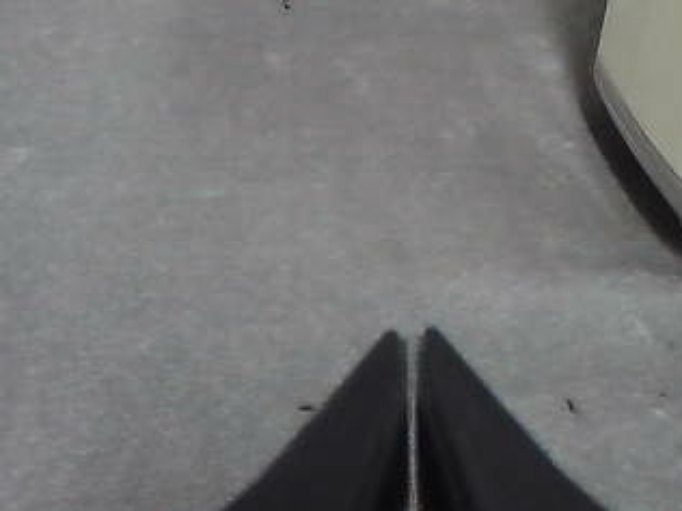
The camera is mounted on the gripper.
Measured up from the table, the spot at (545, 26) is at 0 mm.
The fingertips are 123 mm off the table.
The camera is 214 mm above the table.
